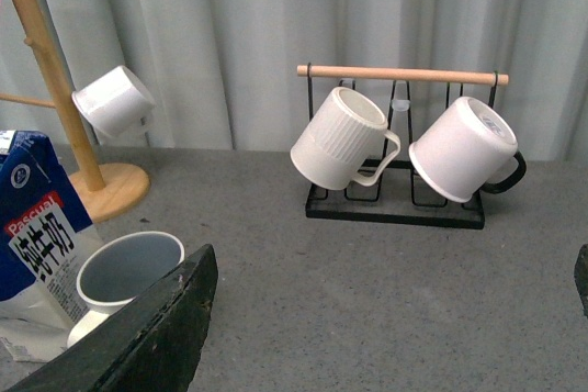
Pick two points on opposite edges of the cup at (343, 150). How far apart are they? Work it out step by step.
Real size ≈ 11.6 cm
Opposite edges: (319, 186), (376, 105)
Size in pixels = √((376 - 319)² + (186 - 105)²) = 99 px
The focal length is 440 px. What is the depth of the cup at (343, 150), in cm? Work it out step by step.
Depth = focal length × real size / size in pixels = 440 × 11.6 / 99 = 51.6 cm
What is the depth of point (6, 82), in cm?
65.2
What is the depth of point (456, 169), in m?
0.472
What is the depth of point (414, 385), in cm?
36.4
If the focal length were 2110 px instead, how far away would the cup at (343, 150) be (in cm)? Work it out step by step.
Depth = focal length × real size / size in pixels = 2110 × 11.6 / 99 = 247.2 cm
